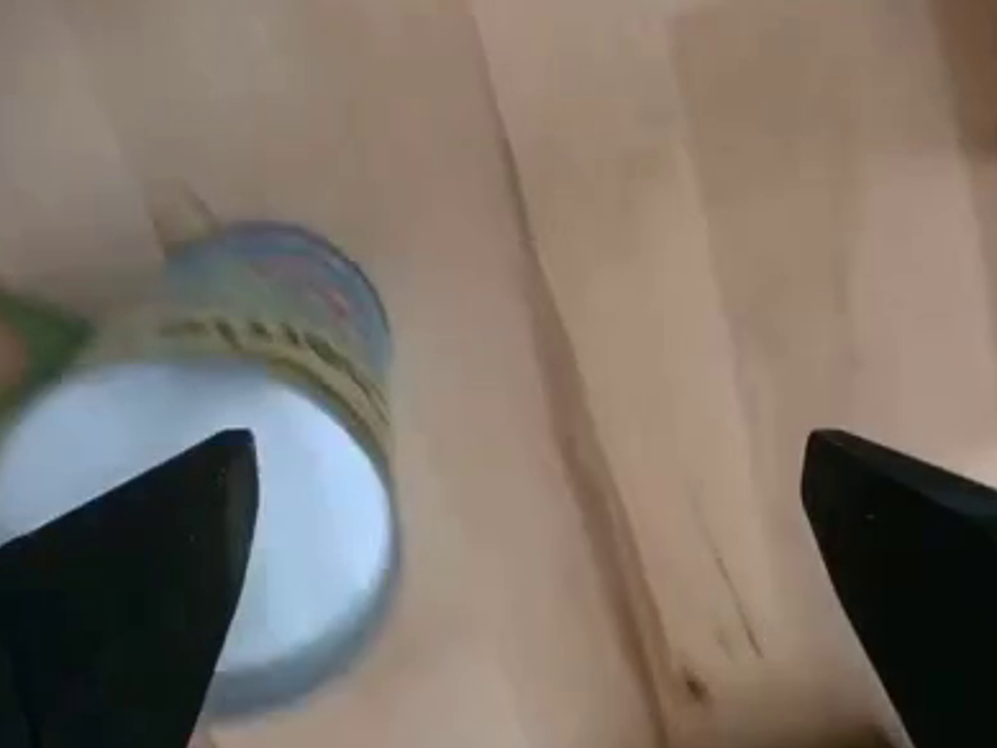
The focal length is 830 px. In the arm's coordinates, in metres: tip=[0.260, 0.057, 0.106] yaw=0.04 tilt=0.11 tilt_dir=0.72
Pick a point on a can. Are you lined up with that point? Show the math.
Can: pixel (252, 349)
Going straight down, the gripper lands at: (467, 263)
Offset right in the picture ≈ -0.042 m
Offset up in the picture ≈ 0.006 m (measured in the arm's xy plane; from this camera angle, the point appears below the landing spot)
Picture right, in the arm's axes = (cos(yaw), sin(yaw)) = (cos(0.04), sin(0.04)) = (0.999, 0.040)
Picture up, in the arm's axes = (-sin(yaw), cos(yaw)) = (-0.040, 0.999)
Move = offset right × picture right + offset up × picture up = -0.042 × (0.999, 0.040) + 0.006 × (-0.040, 0.999) = (-0.042, 0.004) m
New position = tip + move = (0.260, 0.057) + (-0.042, 0.004) = (0.218, 0.061) m
Distance to move = √((-0.042)² + 0.004²) = 0.042 m
Lined up (within 0.02 m)? 0.042 ≥ 0.02, so no
